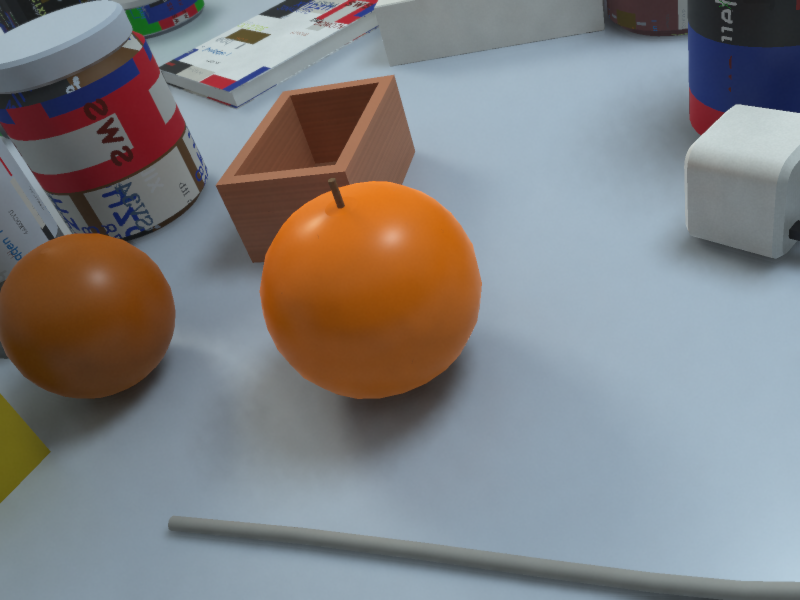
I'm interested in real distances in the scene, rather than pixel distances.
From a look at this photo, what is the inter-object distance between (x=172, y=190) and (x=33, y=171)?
0.071m

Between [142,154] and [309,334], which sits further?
[142,154]

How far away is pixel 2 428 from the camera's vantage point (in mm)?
280

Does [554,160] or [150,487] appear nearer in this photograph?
[150,487]

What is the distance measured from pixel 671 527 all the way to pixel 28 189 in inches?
11.77

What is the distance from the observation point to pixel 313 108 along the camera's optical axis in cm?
39.9

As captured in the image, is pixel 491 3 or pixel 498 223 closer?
pixel 498 223

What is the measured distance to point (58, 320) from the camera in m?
0.271

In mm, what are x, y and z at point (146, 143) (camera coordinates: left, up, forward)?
(131, 81, 389)

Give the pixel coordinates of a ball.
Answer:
(86, 315)

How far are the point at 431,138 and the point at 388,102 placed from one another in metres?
0.051

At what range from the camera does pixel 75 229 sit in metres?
0.414

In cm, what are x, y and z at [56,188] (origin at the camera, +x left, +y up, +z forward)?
(18.0, 5.8, 39.3)

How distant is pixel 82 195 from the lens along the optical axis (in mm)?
391

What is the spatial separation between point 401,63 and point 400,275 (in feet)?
1.034

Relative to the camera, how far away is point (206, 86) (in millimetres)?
543

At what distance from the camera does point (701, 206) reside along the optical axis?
280 millimetres

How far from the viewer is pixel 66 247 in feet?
0.931
